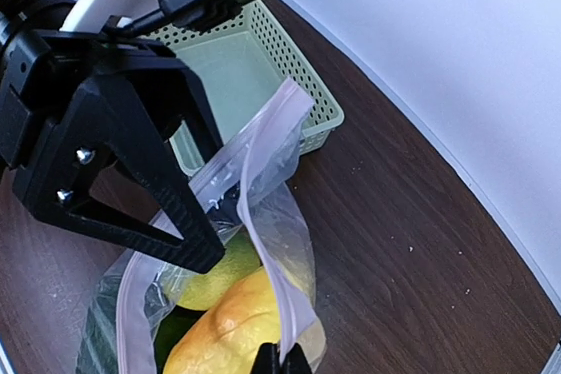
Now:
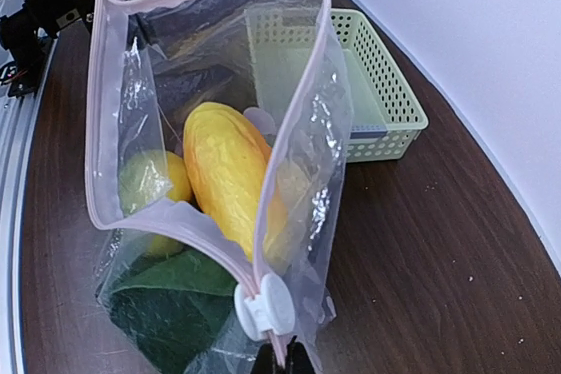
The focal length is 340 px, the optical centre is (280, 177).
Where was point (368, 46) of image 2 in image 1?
[267, 30]
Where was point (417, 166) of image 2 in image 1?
[340, 149]
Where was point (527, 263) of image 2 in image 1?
[461, 217]
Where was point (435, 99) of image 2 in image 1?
[345, 66]
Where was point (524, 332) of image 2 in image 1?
[469, 282]
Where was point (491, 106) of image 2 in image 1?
[404, 66]
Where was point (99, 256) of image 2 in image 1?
[77, 330]
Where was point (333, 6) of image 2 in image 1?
out of view
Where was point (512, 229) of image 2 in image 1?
[442, 188]
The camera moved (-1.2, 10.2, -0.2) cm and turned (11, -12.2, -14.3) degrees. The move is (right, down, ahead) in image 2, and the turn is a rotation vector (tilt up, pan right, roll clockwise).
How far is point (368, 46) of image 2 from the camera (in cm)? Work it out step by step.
Match in image 1: (267, 30)
Lens distortion: too large to triangulate
Estimated depth ≈ 52.9 cm
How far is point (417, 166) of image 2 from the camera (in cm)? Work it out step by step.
Match in image 1: (340, 149)
Lens distortion: too large to triangulate
Estimated depth ≈ 46.2 cm
